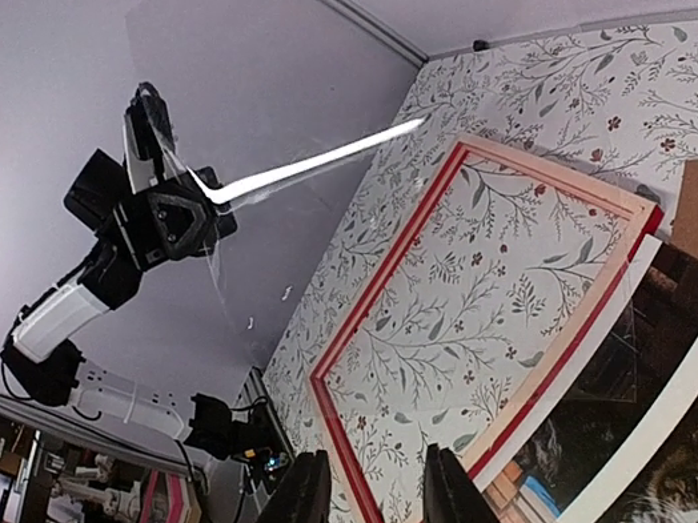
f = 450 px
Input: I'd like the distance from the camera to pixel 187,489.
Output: Depth: 86.2 centimetres.
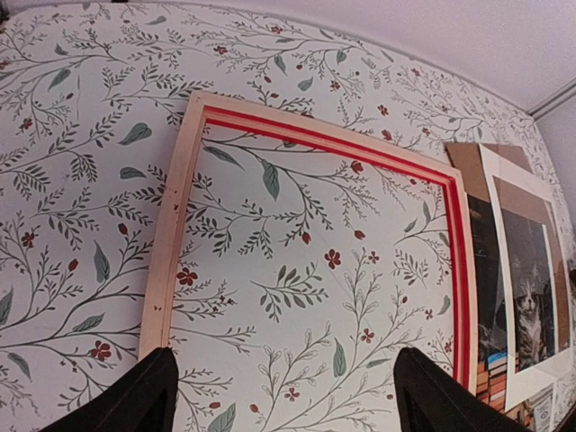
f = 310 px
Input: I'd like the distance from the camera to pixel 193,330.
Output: Depth: 21.3 centimetres.
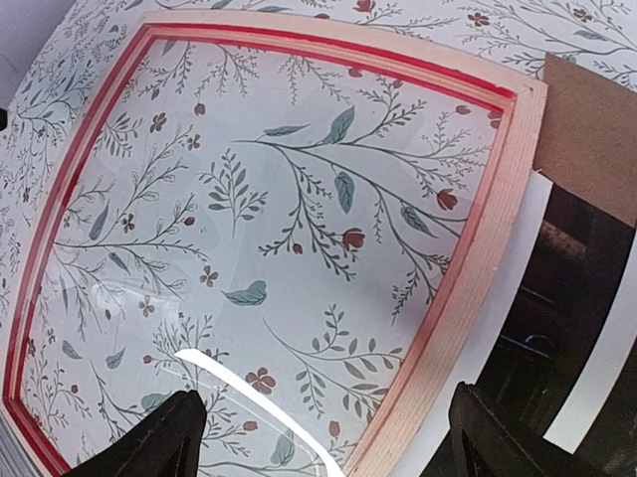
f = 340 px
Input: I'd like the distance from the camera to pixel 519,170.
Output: Depth: 14.1 centimetres.
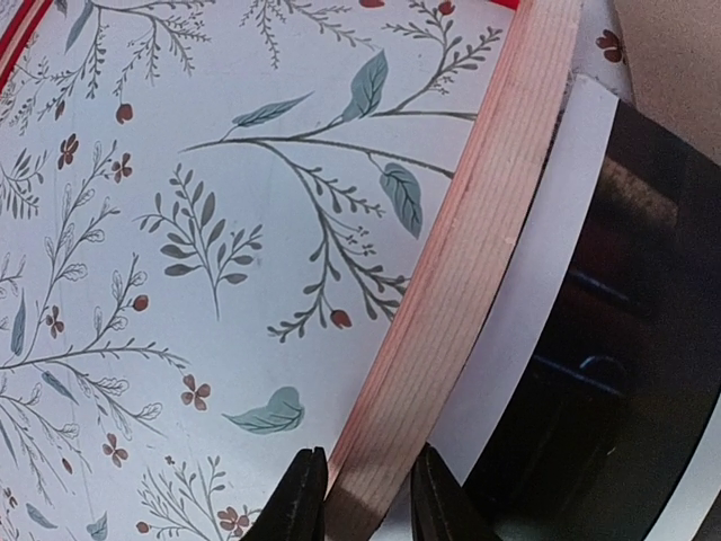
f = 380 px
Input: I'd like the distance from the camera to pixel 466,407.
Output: Depth: 9.6 centimetres.
